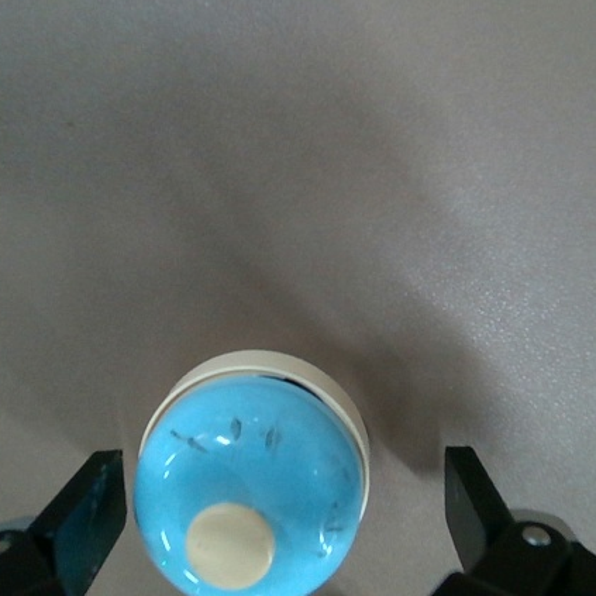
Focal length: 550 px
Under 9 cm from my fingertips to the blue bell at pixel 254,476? Yes.
